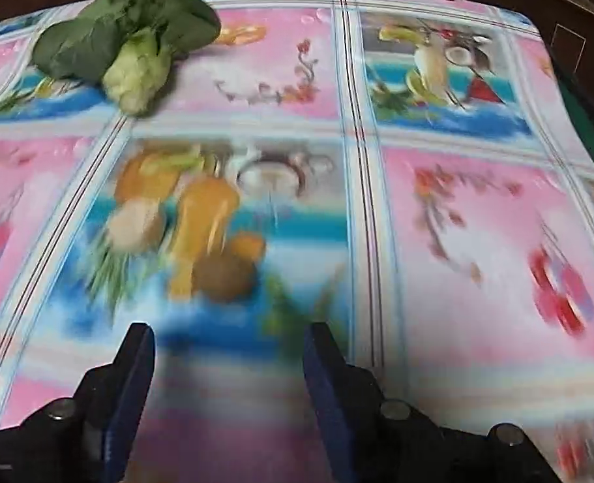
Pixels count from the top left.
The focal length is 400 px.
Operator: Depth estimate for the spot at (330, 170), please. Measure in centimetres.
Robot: I'd estimate 19.2 cm.
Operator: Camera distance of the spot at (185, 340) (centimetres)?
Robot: The depth is 13.2 cm.
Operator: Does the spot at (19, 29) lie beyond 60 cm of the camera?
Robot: no
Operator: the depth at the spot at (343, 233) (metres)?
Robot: I'd estimate 0.168 m.
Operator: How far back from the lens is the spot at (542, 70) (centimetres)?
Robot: Maybe 25.8 cm.
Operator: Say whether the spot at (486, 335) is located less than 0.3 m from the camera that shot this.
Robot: yes
